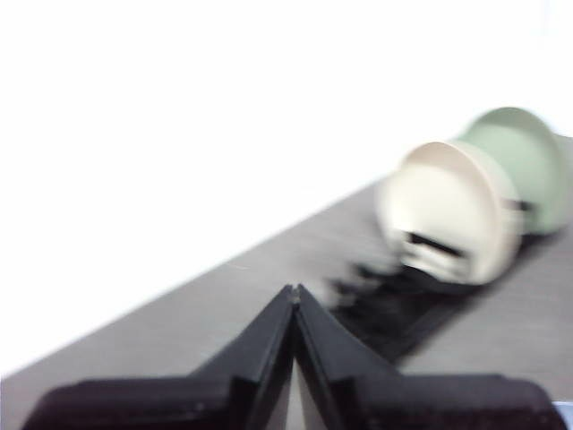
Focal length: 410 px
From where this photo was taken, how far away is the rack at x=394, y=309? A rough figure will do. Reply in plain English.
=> The depth of the rack at x=394, y=309 is 54 cm.
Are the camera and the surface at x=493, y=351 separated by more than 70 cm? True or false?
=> false
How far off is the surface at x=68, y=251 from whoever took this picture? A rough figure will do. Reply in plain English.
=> The distance between the lens and the surface at x=68, y=251 is 65 cm.
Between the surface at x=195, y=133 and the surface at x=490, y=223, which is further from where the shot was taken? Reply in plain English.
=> Looking at the surface at x=490, y=223 and the surface at x=195, y=133, the one further back is the surface at x=195, y=133.
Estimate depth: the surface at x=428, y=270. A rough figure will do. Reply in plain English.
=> Looking through the camera, the surface at x=428, y=270 is about 58 cm away.
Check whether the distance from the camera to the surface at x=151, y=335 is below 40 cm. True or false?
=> false
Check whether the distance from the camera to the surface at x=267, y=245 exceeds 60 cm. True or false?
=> true
